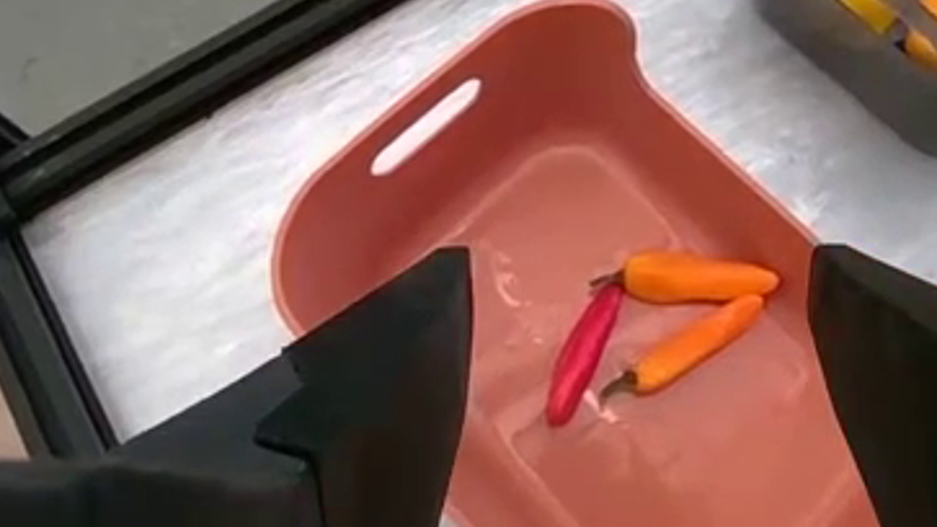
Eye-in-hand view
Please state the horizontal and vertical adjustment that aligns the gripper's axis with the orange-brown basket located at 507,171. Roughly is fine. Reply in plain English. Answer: To center the orange-brown basket located at 507,171 on the tool axis, the gripper moves 3 centimeters to the left and 6 centimeters down.
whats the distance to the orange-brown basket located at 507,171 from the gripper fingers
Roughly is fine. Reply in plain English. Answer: The orange-brown basket located at 507,171 sits 23 centimeters from the gripper's fingertips.
